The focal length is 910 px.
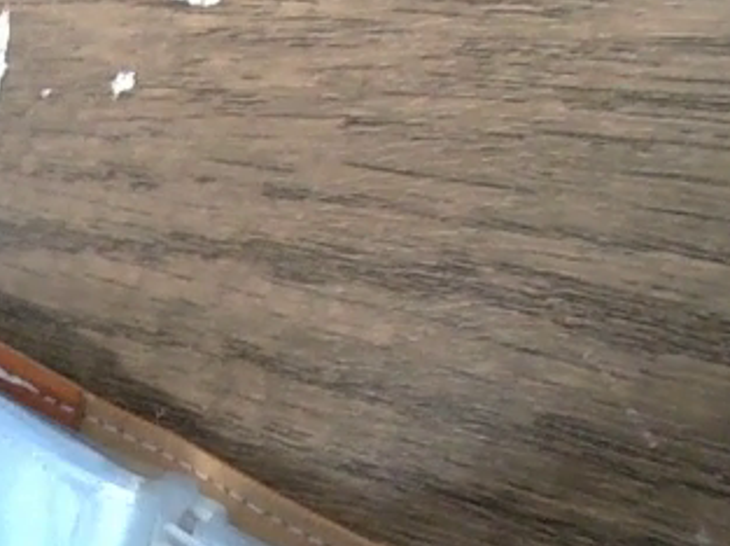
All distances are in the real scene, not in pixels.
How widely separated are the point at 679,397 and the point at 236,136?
0.205 ft

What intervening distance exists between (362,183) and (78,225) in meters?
0.04

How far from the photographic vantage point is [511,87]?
0.10 meters

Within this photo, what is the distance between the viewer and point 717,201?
94mm

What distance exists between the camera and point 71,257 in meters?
0.13

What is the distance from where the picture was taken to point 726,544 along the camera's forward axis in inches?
3.48

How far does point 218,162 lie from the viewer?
0.12m

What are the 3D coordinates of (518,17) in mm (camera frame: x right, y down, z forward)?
(17, -28, 105)

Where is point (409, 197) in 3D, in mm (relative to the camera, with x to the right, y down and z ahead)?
(5, -9, 108)

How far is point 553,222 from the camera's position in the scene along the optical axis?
3.94 inches

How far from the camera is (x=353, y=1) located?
0.12 m

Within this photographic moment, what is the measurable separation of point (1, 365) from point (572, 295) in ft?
0.25

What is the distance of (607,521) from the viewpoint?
9.3 cm

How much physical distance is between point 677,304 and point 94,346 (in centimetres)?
7.6

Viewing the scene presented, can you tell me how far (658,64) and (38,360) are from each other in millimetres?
90

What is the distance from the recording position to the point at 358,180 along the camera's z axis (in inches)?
4.36

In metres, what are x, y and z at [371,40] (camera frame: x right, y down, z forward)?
(0.001, -0.028, 0.113)

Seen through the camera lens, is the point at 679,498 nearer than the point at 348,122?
Yes

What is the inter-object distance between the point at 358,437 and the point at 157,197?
0.04 m

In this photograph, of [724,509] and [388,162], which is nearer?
[724,509]
